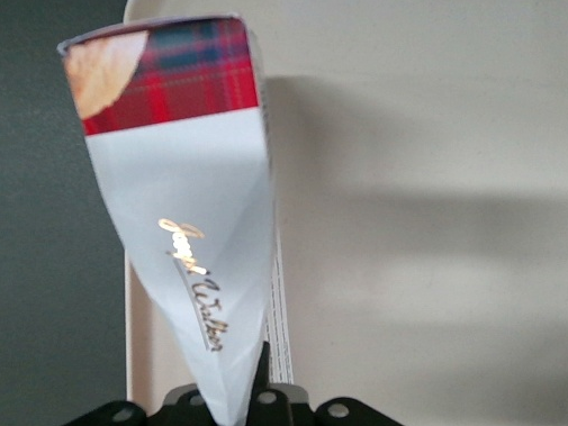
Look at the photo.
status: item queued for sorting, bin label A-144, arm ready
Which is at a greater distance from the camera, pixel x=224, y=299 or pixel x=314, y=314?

Pixel x=314, y=314 is more distant.

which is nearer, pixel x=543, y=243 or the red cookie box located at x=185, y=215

That would be the red cookie box located at x=185, y=215.

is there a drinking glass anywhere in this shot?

No, no drinking glass

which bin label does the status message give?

Bin label A-144

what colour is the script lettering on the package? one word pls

Gold

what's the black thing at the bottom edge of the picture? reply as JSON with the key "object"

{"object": "robot gripper"}

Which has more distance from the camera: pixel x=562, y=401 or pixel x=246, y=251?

Pixel x=562, y=401 is further away.

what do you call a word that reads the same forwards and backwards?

A word that reads the same both ways is called a palindrome.

